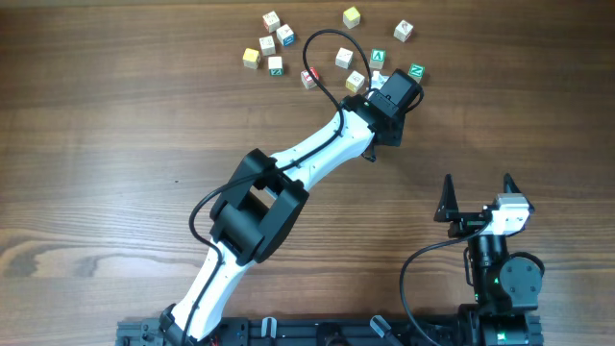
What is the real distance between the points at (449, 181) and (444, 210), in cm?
6.0
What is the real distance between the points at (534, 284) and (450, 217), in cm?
15.4
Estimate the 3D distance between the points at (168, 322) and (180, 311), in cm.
3.5
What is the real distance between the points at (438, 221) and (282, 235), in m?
0.300
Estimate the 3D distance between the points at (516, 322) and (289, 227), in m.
0.370
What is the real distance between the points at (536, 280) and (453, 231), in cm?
15.0
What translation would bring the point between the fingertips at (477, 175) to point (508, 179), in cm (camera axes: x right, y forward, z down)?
4.7, -1.5, 0.6
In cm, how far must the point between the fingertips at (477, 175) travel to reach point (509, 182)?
5.1
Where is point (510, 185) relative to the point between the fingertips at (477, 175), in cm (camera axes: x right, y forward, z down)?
4.7, -2.1, 1.6
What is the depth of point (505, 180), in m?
0.735
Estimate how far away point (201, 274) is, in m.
0.618
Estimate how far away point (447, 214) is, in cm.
68.2
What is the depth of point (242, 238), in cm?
54.8
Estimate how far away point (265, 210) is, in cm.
56.7
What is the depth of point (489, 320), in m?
0.641
